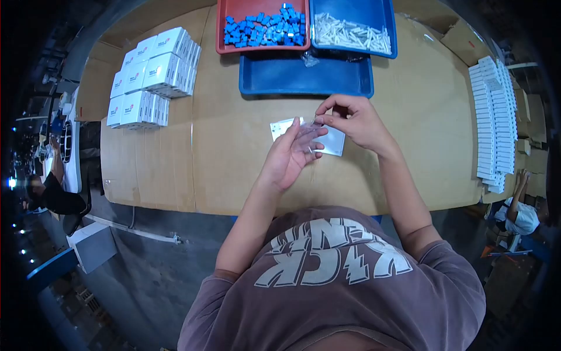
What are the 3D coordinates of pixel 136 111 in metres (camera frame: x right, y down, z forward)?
(-0.384, -0.178, 0.317)

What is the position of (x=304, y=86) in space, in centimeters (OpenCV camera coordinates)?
(5.1, -25.2, 43.5)

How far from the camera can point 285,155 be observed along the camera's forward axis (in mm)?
329

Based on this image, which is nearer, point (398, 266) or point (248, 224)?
point (398, 266)

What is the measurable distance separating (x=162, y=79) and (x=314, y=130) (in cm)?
38.3

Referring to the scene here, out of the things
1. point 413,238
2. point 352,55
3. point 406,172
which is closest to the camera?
point 406,172

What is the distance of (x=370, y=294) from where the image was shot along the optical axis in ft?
0.57

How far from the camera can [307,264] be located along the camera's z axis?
9.87 inches

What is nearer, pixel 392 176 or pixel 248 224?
pixel 392 176

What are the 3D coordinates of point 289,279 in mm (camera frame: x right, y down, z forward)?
(5, 138, 225)

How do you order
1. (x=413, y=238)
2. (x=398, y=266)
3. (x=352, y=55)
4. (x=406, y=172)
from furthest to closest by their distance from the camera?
1. (x=352, y=55)
2. (x=413, y=238)
3. (x=406, y=172)
4. (x=398, y=266)

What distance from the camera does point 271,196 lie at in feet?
1.17

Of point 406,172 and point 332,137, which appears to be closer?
point 406,172

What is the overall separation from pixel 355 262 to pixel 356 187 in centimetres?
27.8

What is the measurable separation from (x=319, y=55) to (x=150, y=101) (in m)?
0.49

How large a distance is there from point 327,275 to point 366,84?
17.97 inches

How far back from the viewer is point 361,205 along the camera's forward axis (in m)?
0.48

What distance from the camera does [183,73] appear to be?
0.37 metres

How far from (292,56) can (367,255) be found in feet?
1.67

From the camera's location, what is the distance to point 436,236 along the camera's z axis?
0.887 ft

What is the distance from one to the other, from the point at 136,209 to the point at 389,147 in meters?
1.93

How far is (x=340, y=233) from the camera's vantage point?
0.32 m

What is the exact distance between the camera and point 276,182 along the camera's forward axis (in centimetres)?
34.7
